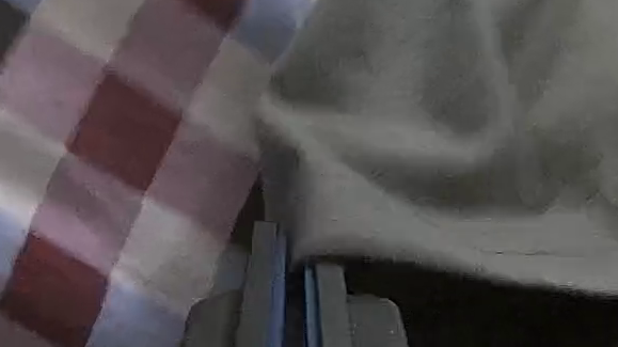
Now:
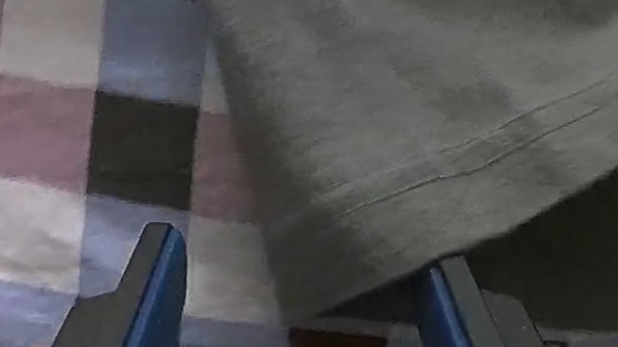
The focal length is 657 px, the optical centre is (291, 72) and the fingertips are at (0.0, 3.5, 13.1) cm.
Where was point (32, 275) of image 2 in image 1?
[157, 295]
